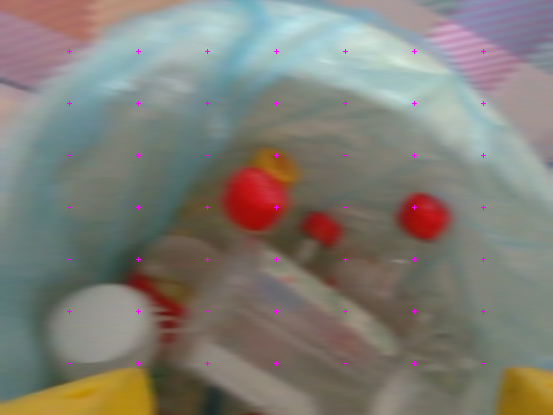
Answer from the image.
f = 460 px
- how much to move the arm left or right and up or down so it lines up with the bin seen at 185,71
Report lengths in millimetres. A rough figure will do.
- left by 59 millimetres, up by 45 millimetres
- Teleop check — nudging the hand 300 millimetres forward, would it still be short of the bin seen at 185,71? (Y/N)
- N
